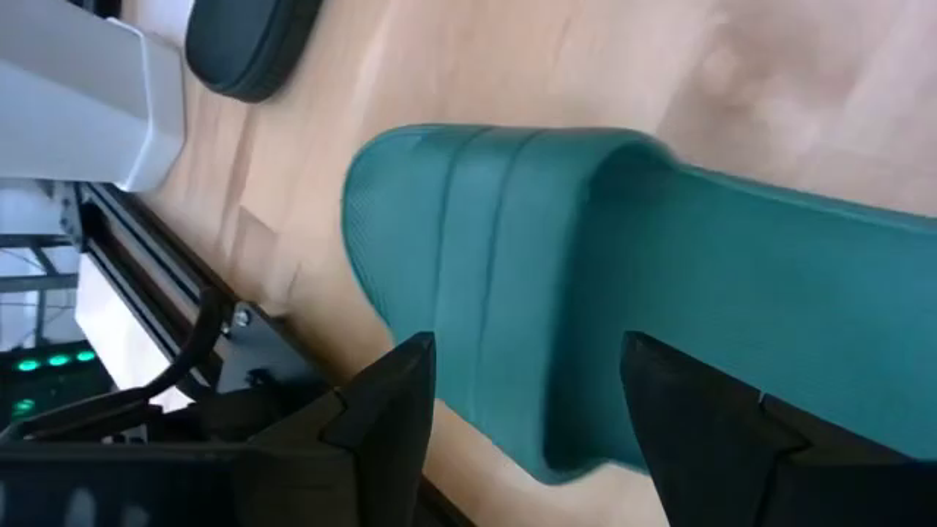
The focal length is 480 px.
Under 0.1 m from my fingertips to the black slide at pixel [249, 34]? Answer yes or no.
no
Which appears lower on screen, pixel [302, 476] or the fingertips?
pixel [302, 476]
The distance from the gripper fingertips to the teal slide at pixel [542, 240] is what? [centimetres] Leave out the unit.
3.3
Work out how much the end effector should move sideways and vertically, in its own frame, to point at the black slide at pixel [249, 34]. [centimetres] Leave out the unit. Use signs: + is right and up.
[-13.1, 8.8]
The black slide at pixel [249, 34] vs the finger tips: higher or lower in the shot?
higher
